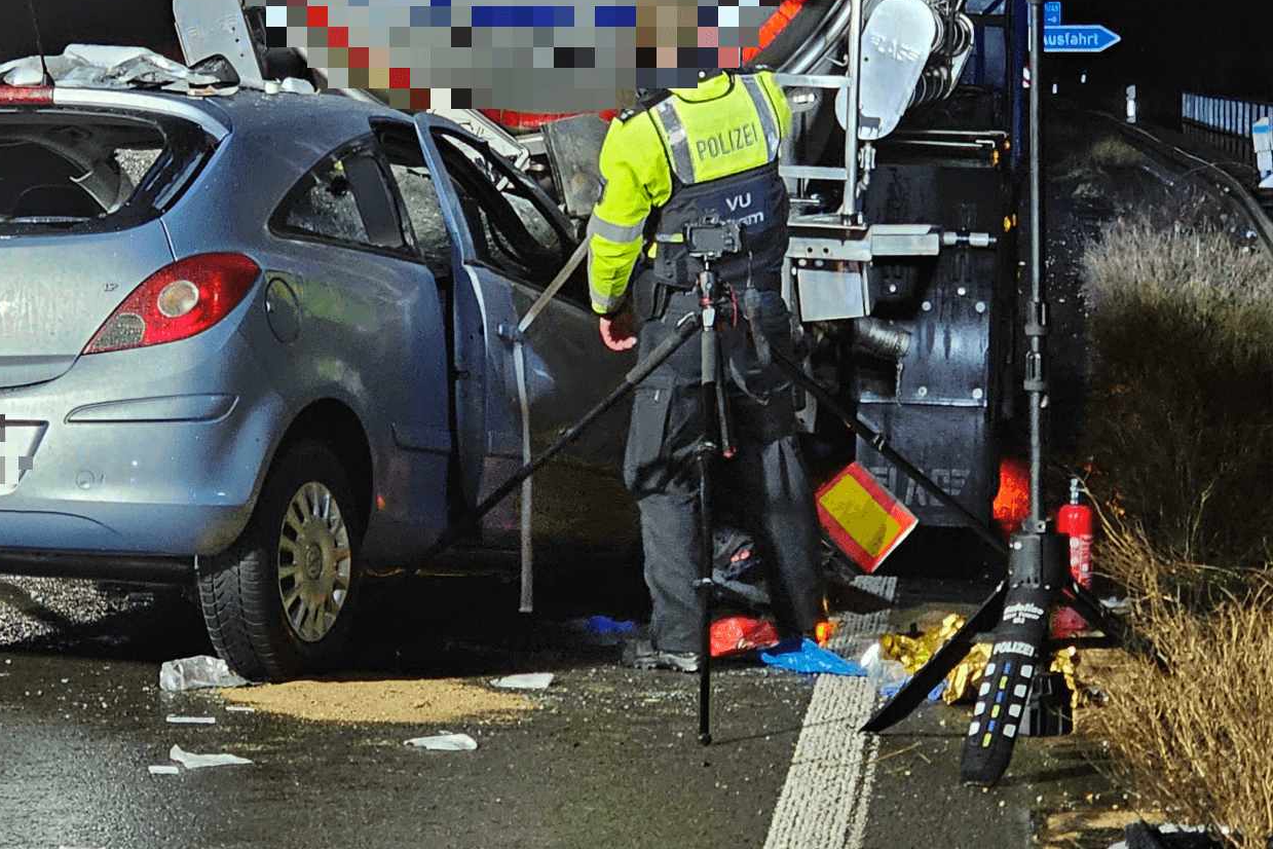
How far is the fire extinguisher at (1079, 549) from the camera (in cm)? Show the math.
Edges: (1076, 476), (1070, 637)
Real size ≈ 37.6 cm
Size in the image = √((1076 - 1070)² + (637 - 476)²) = 161 px
Focal length ≈ 4840 px
Depth = focal length × real size / size in the image = 4840 × 37.6 / 161 = 1130.3 cm
